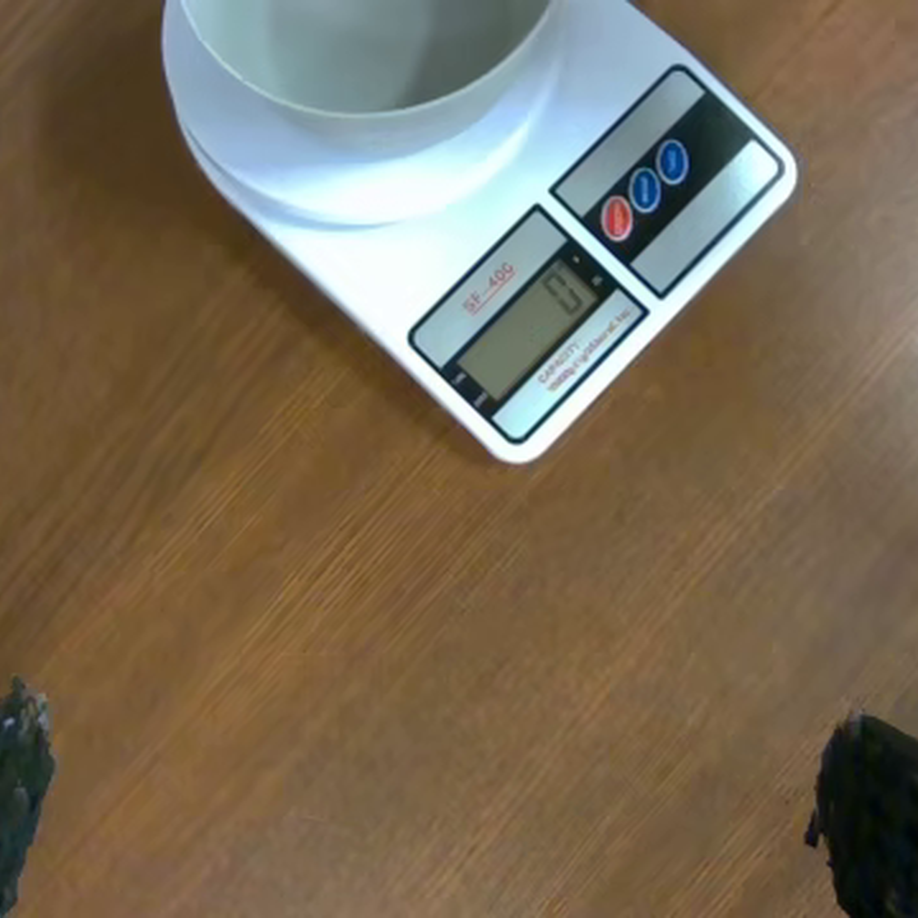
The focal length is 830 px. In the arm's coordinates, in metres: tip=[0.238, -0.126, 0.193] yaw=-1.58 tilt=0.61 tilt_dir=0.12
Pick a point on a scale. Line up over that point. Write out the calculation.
Scale: pixel (654, 177)
Spot straight below the gripper: (494, 642)
Offset right in the picture ≈ 0.057 m
Offset up in the picture ≈ 0.166 m
Picture right, in the arm's axes = (cos(yaw), sin(yaw)) = (cos(-1.58), sin(-1.58)) = (-0.009, -1.000)
Picture up, in the arm's axes = (-sin(yaw), cos(yaw)) = (1.000, -0.009)
Move = offset right × picture right + offset up × picture up = 0.057 × (-0.009, -1.000) + 0.166 × (1.000, -0.009) = (0.165, -0.058) m
Target = tip + move = (0.238, -0.126) + (0.165, -0.058) = (0.403, -0.184) m
Distance to move = √(0.165² + (-0.058)²) = 0.175 m
Lined up to begin with (within 0.02 m)? 0.175 ≥ 0.02, so no
